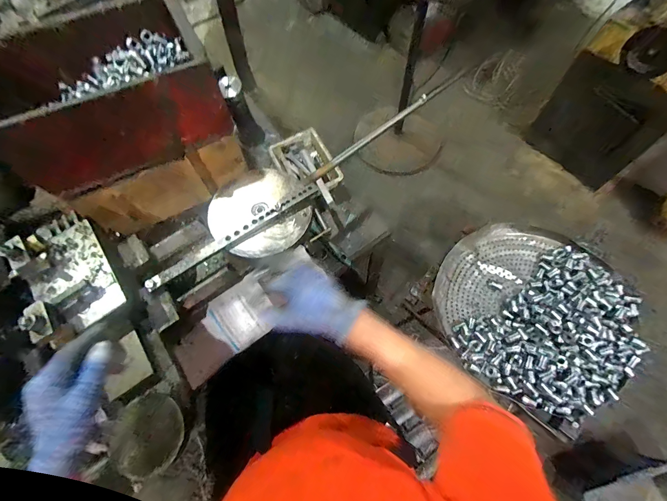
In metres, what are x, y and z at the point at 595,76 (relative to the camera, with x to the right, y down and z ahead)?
(1.162, -0.768, 1.423)

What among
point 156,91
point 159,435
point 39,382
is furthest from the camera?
point 156,91

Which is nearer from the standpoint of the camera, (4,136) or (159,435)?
(159,435)

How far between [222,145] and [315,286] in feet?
1.46

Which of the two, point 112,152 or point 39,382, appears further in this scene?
point 112,152

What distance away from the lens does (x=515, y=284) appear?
28.72 inches

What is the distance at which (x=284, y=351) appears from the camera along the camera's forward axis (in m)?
0.66

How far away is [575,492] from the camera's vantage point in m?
1.01

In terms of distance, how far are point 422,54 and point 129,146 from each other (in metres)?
1.81

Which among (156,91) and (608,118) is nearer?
(156,91)

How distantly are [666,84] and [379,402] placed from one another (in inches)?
57.62

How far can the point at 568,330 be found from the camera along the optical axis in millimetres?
610

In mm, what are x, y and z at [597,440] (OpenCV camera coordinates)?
(933, 670, 1134)

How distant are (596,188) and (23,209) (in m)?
2.13

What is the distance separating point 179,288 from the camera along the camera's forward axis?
1.800ft

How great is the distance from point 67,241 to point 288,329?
420 millimetres

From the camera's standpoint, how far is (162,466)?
412 mm

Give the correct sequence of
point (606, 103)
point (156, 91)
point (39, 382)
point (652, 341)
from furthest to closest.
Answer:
point (606, 103), point (652, 341), point (156, 91), point (39, 382)

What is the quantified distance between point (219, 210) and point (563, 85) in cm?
180.2

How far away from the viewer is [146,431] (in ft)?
1.43

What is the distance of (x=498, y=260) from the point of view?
2.470ft

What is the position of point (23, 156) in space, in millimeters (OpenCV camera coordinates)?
(-614, -187, 635)

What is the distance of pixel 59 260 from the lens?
0.51 metres
